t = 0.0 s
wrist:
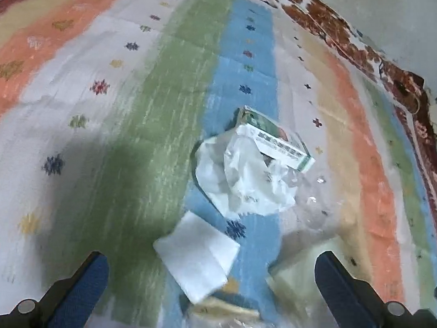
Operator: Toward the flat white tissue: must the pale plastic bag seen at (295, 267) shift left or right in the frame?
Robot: Left
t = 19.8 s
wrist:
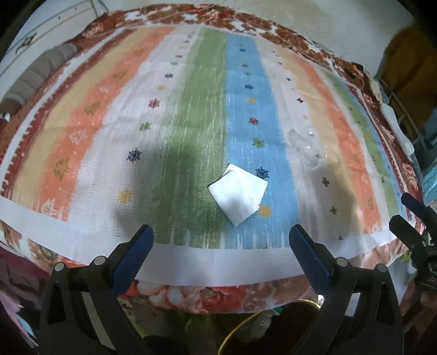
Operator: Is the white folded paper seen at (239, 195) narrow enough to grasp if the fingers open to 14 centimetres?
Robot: Yes
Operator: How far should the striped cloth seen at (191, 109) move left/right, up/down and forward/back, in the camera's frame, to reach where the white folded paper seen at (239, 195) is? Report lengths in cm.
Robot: 7.8 centimetres to the right, then 14.8 centimetres down, then 5.6 centimetres back
